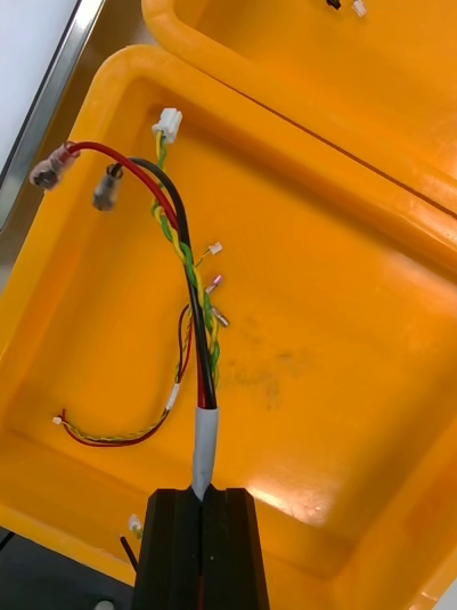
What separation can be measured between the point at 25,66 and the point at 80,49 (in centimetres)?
5.2

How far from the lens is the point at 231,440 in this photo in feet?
1.15

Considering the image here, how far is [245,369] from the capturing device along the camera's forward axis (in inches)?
13.19

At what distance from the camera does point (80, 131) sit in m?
0.22

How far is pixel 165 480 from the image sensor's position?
361mm

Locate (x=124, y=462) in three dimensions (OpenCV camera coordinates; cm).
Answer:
(-8.2, 12.4, 35.6)

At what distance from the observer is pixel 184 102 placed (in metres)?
0.23

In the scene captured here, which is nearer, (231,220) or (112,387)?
(231,220)

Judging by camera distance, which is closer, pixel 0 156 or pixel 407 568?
pixel 0 156

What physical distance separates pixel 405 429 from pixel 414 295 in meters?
0.10

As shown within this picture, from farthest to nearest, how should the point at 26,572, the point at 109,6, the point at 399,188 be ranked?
the point at 26,572
the point at 109,6
the point at 399,188

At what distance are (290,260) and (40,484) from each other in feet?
0.79

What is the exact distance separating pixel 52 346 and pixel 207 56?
0.22 m

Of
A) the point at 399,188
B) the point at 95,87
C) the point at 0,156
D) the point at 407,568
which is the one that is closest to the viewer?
the point at 95,87

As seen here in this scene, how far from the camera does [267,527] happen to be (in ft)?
1.24

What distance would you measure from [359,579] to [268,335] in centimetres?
20.9

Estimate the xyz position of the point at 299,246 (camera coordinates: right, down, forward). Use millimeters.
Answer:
(48, -40, 310)

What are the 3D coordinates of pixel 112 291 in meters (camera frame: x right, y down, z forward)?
(-0.082, -0.010, 0.315)

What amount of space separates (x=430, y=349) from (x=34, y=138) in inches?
12.00

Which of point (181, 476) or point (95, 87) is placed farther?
point (181, 476)

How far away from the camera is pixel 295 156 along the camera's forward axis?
0.763 ft

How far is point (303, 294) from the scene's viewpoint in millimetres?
320

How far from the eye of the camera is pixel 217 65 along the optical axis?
0.22 metres
